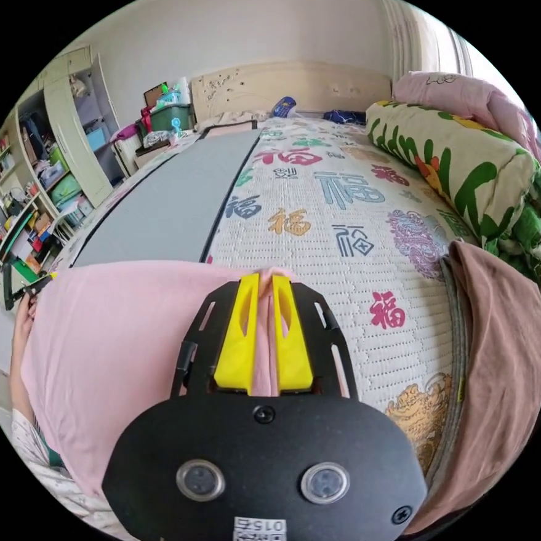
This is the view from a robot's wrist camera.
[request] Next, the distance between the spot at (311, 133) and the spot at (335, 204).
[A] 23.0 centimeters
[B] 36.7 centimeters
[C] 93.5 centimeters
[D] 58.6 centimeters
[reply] [C] 93.5 centimeters
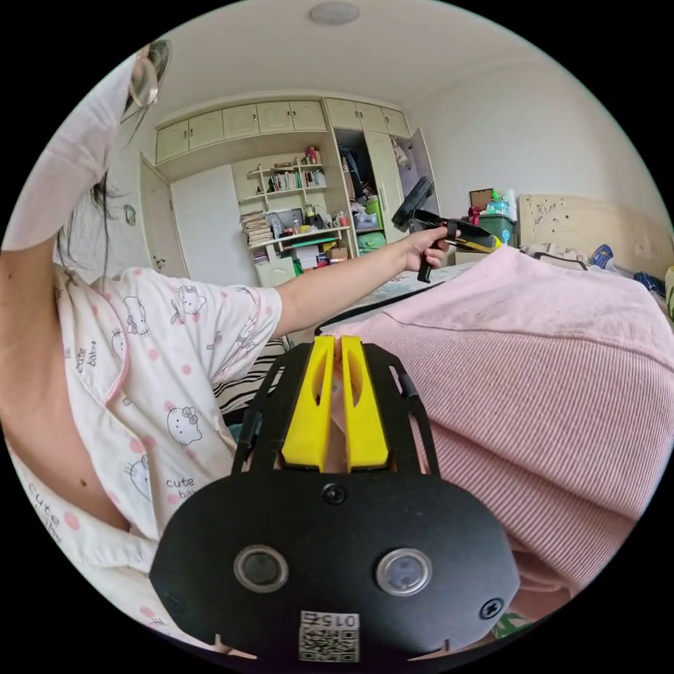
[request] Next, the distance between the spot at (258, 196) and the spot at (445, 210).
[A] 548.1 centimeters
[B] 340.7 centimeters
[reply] [B] 340.7 centimeters
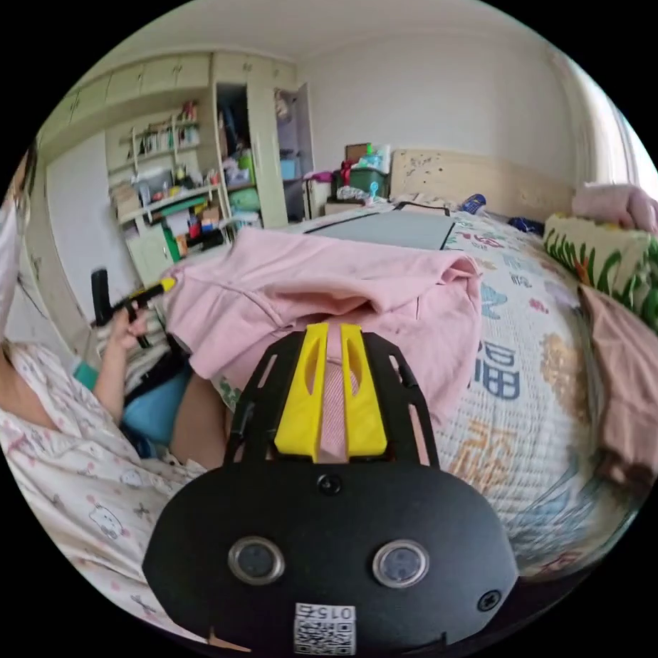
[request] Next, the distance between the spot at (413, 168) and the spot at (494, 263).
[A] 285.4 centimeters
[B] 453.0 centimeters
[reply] [A] 285.4 centimeters
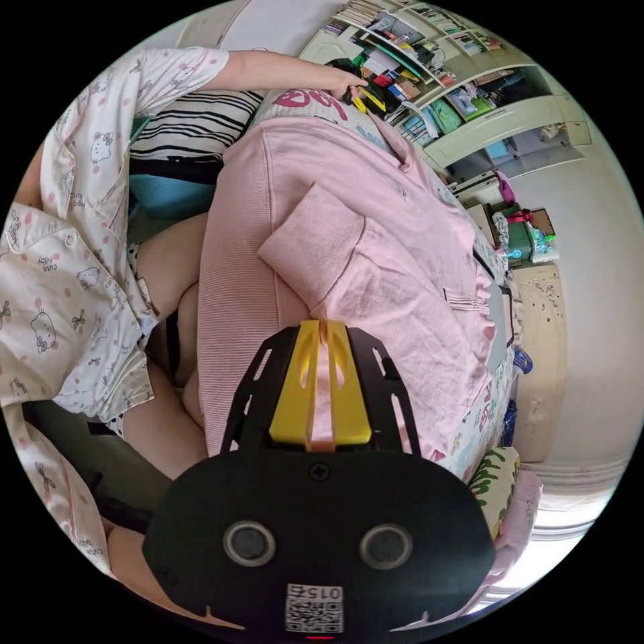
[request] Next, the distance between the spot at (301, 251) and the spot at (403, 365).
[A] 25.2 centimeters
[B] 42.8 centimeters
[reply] [A] 25.2 centimeters
